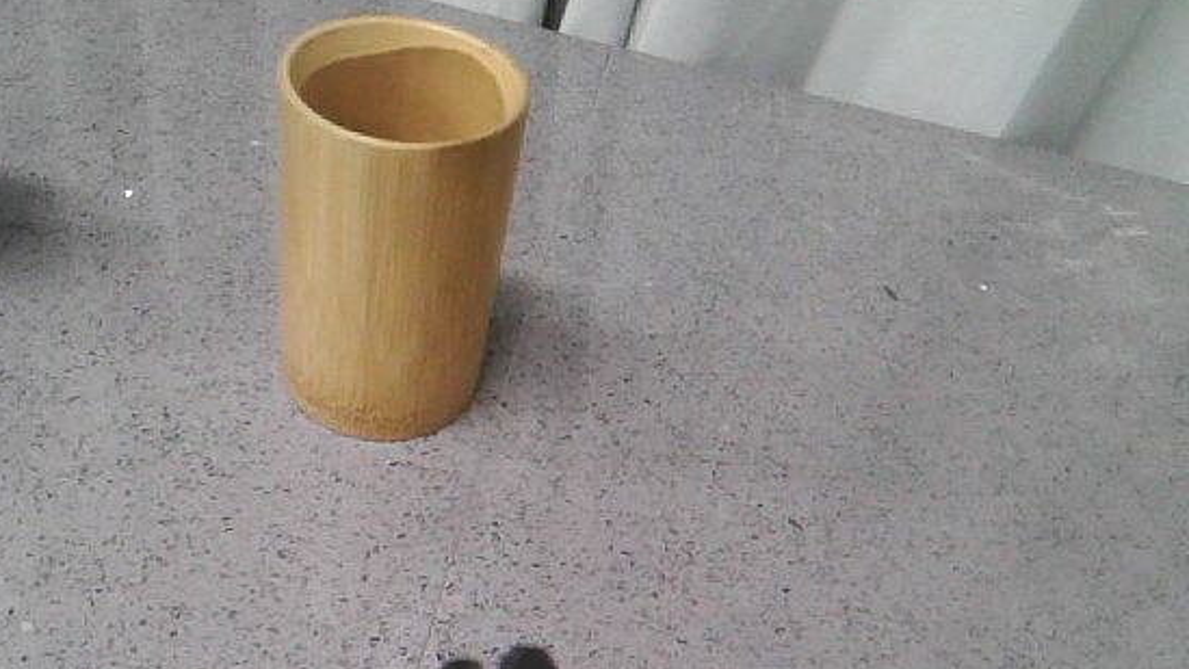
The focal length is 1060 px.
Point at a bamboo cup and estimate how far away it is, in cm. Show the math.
Pixel: (406, 111)
Edge pixels: (403, 18), (403, 438)
Span in pixels = 438 − 18 = 420 px
Real span ≈ 14.7 cm
Depth = focal length × real span ÷ span in pixels = 1060 × 14.7 ÷ 420 = 37.1 cm
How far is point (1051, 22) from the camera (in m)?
0.591
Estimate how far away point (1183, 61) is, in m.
0.610
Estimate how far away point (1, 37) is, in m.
0.564
